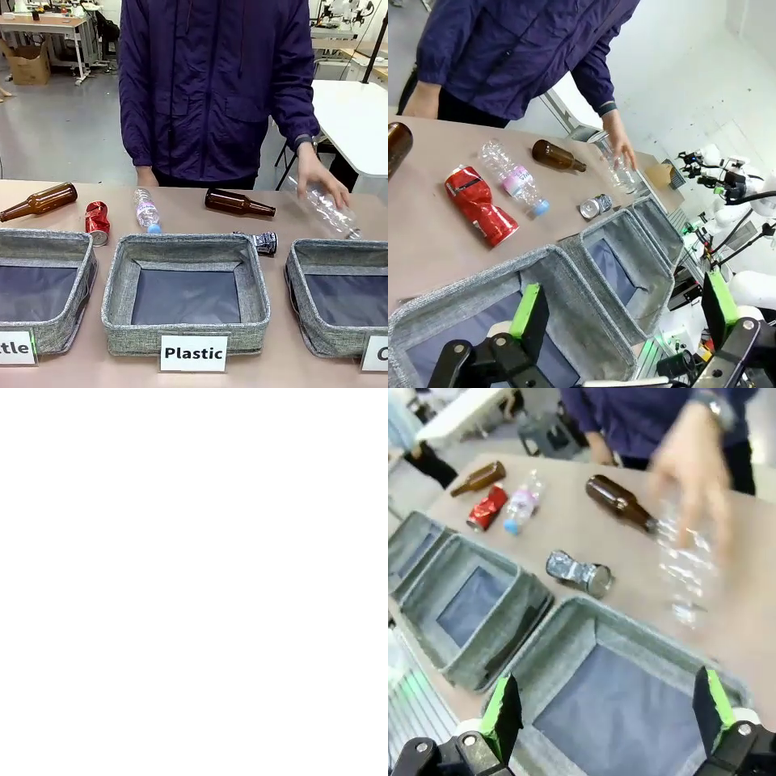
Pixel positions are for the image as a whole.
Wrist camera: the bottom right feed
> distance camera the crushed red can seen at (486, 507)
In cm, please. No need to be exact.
It's about 77 centimetres away.
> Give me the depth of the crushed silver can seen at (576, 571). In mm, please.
508 millimetres.
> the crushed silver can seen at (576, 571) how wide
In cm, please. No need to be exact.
Something like 4 centimetres.
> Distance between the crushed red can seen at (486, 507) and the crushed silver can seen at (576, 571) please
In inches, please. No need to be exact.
Close to 14 inches.
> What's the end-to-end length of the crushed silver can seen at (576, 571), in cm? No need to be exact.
It measures roughly 11 centimetres.
